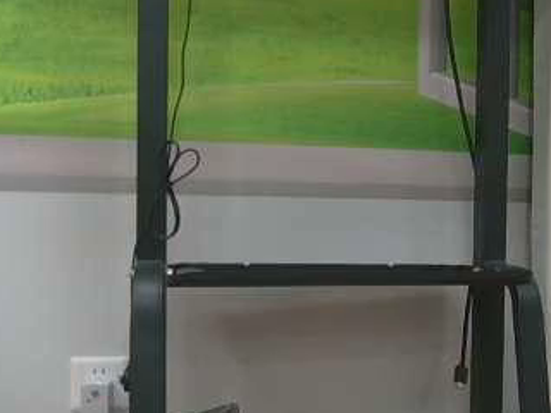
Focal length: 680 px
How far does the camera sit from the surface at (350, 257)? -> About 112.1 cm.
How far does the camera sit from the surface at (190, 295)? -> About 110.2 cm.
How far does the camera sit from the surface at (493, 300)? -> About 102.9 cm.
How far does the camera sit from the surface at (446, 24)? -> About 115.8 cm.
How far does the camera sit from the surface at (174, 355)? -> About 109.7 cm.
